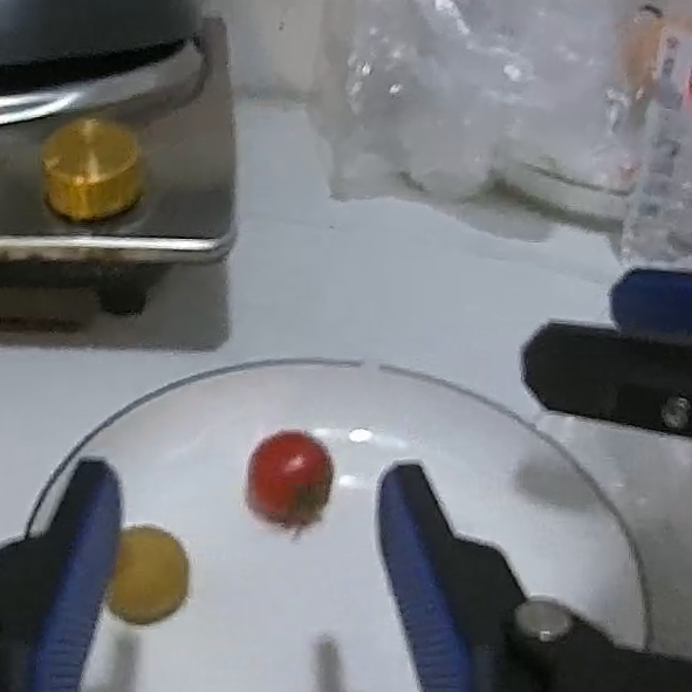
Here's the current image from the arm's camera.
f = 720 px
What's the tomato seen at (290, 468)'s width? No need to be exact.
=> Approximately 0.03 meters.
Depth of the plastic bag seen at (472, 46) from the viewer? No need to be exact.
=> Approximately 0.38 meters.
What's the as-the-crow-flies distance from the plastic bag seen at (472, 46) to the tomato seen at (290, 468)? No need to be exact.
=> Approximately 0.28 meters.
